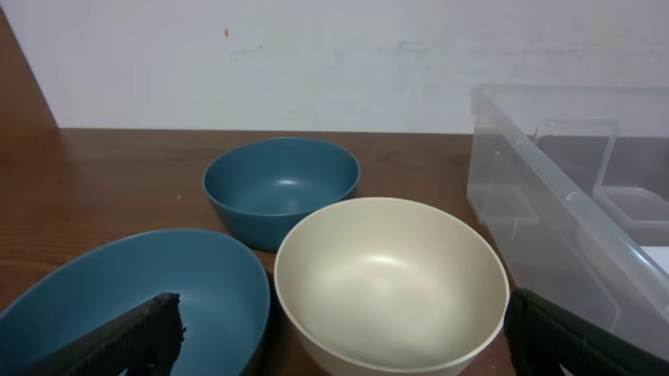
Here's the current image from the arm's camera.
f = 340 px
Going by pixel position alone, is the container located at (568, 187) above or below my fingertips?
In the frame, the container located at (568, 187) is above the fingertips.
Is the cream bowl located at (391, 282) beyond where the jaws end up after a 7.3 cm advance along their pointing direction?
Yep
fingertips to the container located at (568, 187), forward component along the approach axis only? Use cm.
Around 11.9 cm forward.
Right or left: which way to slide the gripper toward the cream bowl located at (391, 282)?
Pretty sure it's right.
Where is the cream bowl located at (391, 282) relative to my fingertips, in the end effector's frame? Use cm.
Shift 5.1 cm right, 14.6 cm down and 17.5 cm forward.
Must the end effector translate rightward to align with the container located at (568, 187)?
Yep
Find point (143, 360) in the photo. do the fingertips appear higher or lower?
The fingertips are higher in the photo.
